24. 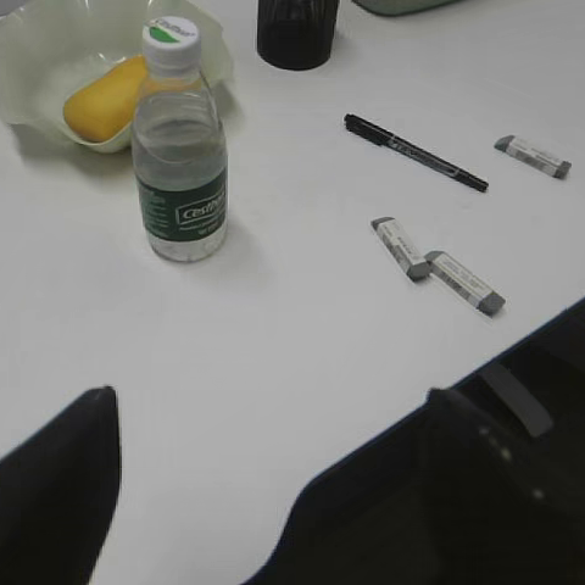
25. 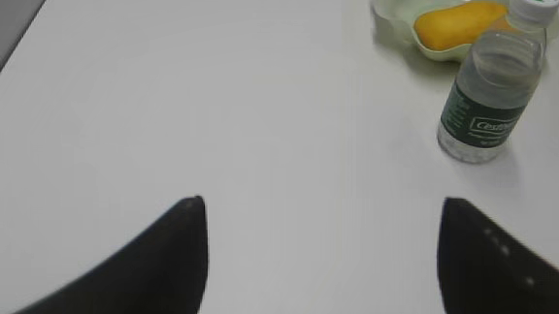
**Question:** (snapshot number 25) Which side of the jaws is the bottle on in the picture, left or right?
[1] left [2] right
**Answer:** [2]

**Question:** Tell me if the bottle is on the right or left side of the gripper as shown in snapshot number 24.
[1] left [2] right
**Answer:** [1]

